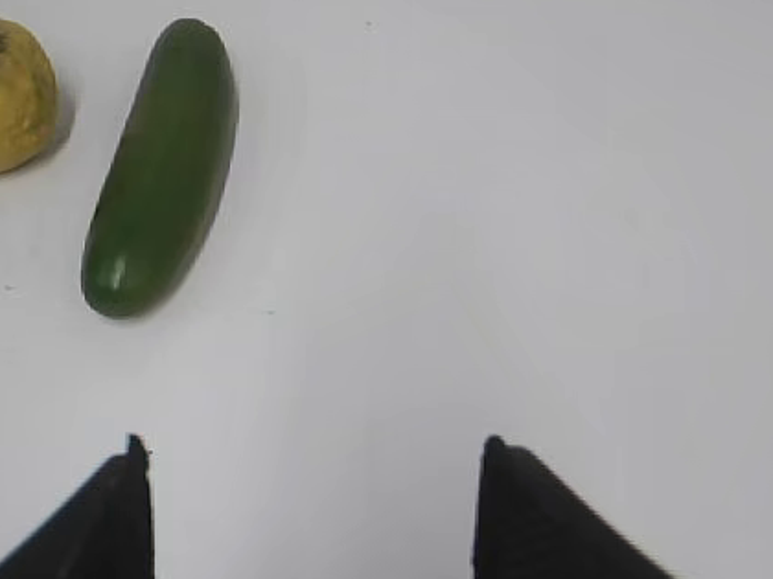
> What is the depth gap between the gripper fingertips and the cucumber at (x=166, y=175), along the approach direction only? No need to be exact.
29 centimeters
> Give the horizontal offset in the image from the fingertips to the cucumber at (x=166, y=175). No need to be exact.
6 centimeters left
